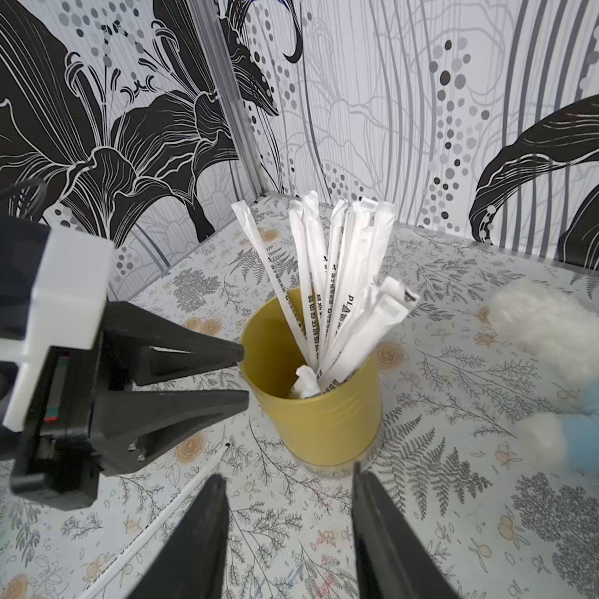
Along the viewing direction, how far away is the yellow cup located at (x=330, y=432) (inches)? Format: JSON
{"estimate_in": 10.5}
